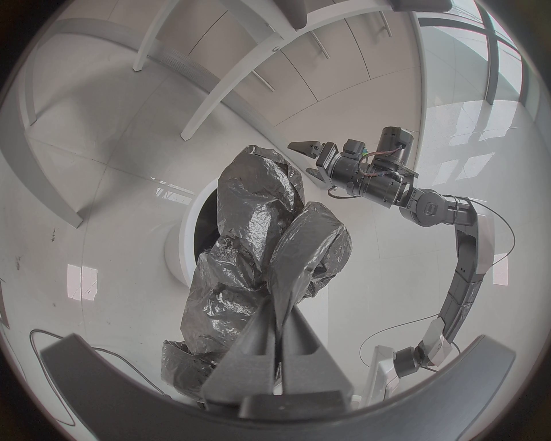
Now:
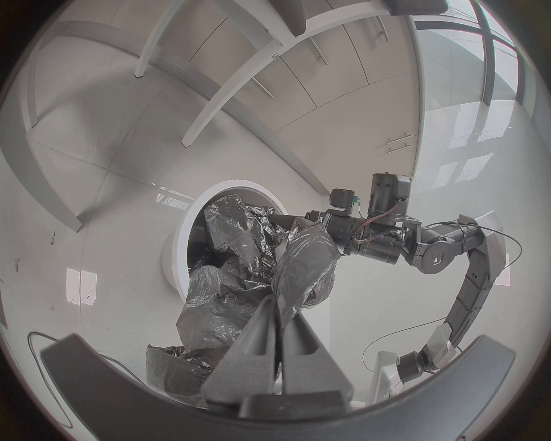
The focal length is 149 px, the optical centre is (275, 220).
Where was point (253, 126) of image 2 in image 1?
[253, 120]
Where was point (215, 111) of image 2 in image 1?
[214, 104]
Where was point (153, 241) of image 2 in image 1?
[154, 235]
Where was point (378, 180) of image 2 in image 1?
moved
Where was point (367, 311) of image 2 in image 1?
[365, 305]
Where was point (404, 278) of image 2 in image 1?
[402, 273]
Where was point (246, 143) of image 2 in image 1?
[245, 136]
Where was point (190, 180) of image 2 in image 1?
[189, 174]
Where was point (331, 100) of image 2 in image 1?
[332, 94]
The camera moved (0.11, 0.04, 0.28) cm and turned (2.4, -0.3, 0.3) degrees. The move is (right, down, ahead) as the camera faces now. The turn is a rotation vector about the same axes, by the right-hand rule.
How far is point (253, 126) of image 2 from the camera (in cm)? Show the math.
Match in image 1: (253, 120)
Lens distortion: too large to triangulate
Depth by eye ≈ 64.8 cm
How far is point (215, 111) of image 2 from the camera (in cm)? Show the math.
Match in image 1: (214, 104)
Lens distortion: too large to triangulate
Depth by eye ≈ 29.4 cm
